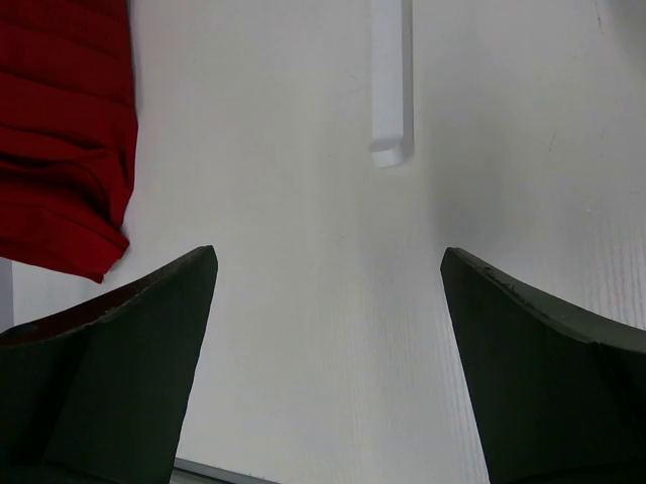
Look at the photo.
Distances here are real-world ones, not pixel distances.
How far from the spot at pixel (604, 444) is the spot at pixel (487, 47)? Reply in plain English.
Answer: Roughly 33.7 centimetres in a straight line.
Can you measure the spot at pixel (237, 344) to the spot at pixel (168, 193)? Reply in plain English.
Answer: Close to 21.3 centimetres.
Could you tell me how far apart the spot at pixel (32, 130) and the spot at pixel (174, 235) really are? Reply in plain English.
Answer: It comes to 18.3 centimetres.
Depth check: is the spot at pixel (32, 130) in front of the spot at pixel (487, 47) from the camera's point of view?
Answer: No
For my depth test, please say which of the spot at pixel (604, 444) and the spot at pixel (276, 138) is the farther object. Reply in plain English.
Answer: That would be the spot at pixel (276, 138).
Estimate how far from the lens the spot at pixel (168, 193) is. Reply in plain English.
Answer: 49.9 centimetres or so.
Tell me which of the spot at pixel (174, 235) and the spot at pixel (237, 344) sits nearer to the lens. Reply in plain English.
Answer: Looks like the spot at pixel (237, 344).
